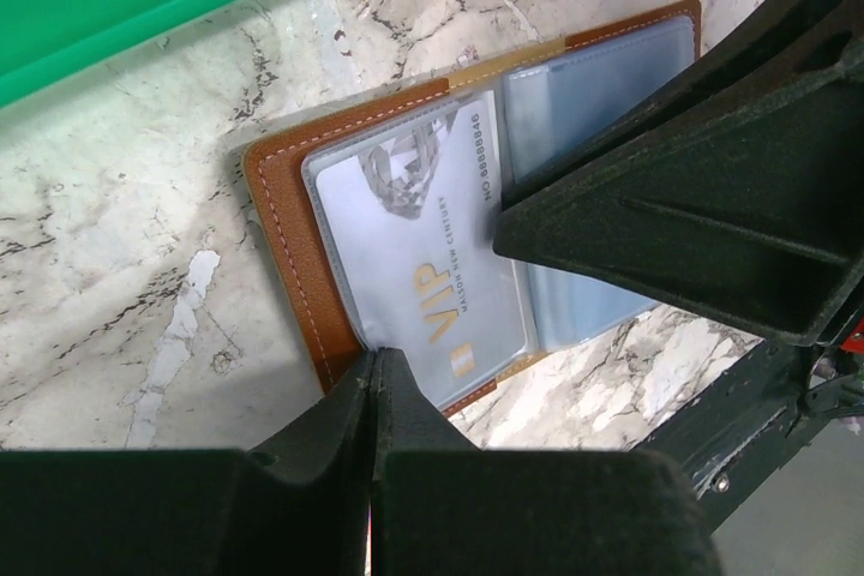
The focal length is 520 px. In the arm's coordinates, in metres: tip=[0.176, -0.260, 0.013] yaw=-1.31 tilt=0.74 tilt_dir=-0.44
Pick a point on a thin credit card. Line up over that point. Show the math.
Thin credit card: pixel (407, 183)
Going straight down, the gripper lands at: (369, 352)
Gap right in the image: about 0.008 m
Gap up in the image: about 0.050 m
Image right, in the arm's axes = (cos(yaw), sin(yaw)) = (cos(-1.31), sin(-1.31)) = (0.258, -0.966)
Image up, in the arm's axes = (-sin(yaw), cos(yaw)) = (0.966, 0.258)
Move = gap right * image right + gap up * image up = 0.008 * (0.258, -0.966) + 0.050 * (0.966, 0.258) = (0.050, 0.005) m
New position = tip + move = (0.176, -0.260) + (0.050, 0.005) = (0.226, -0.255) m
Distance to move = sqrt(0.050^2 + 0.005^2) = 0.050 m
Already lined up (within 0.02 m)? 0.050 >= 0.02, so no
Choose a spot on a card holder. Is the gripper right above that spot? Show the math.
Card holder: pixel (276, 156)
Going straight down, the gripper lands at: (369, 352)
Gap right in the image: about -0.025 m
Gap up in the image: about 0.057 m
Image right, in the arm's axes = (cos(yaw), sin(yaw)) = (cos(-1.31), sin(-1.31)) = (0.258, -0.966)
Image up, in the arm's axes = (-sin(yaw), cos(yaw)) = (0.966, 0.258)
Move = gap right * image right + gap up * image up = -0.025 * (0.258, -0.966) + 0.057 * (0.966, 0.258) = (0.049, 0.039) m
New position = tip + move = (0.176, -0.260) + (0.049, 0.039) = (0.225, -0.221) m
Distance to move = sqrt(0.049^2 + 0.039^2) = 0.063 m
Lined up (within 0.02 m)? 0.063 >= 0.02, so no
